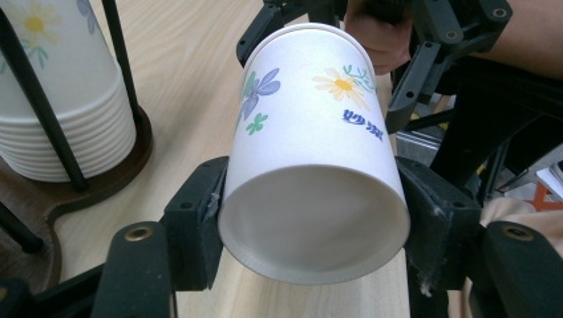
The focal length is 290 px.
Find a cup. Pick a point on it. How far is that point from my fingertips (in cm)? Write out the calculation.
Where the fingertips would meet: pixel (306, 178), depth: about 11.4 cm
Cup: pixel (316, 153), depth: about 6.6 cm
Forward = object depth - fingertip depth = 6.6 - 11.4 = -4.8 cm
Right of the fingertips: about -0.2 cm
Down from the fingertips: about -0.9 cm
Total distance = sqrt(forward^2 + right^2 + down^2) = sqrt((-4.8)^2 + (-0.2)^2 + (-0.9)^2) = 4.9 cm
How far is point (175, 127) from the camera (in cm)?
23.4
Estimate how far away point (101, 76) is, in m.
0.148
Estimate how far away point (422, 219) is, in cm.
7.4
